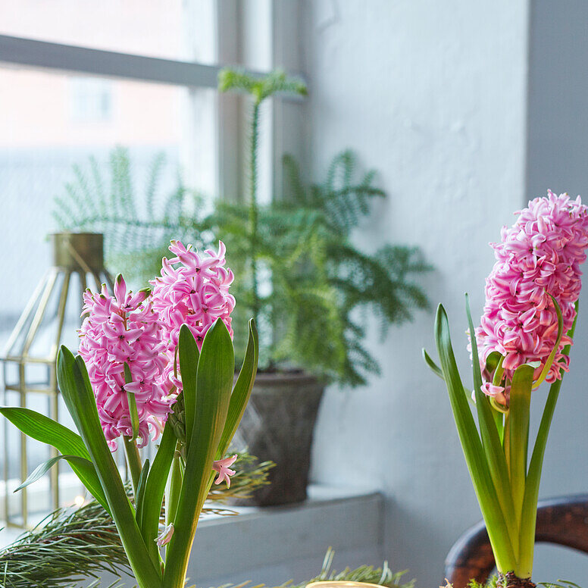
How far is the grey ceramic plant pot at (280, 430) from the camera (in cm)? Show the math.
Edges: (287, 371), (264, 506)
Actual size ≈ 22.1 cm
Size in the image = √((287 − 264)² + (506 − 371)²) = 137 px
Focal length ≈ 930 px
Depth = focal length × actual size / size in the image = 930 × 22.1 / 137 = 150.0 cm
